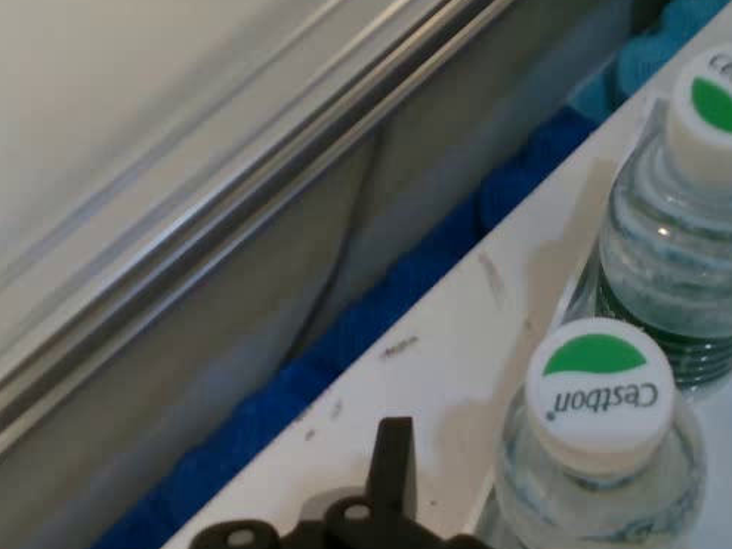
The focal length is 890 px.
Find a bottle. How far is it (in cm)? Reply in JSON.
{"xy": [601, 450], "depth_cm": 18.2}
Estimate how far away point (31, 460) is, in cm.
46.7
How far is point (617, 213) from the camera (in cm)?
27.2
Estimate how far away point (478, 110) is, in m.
0.588
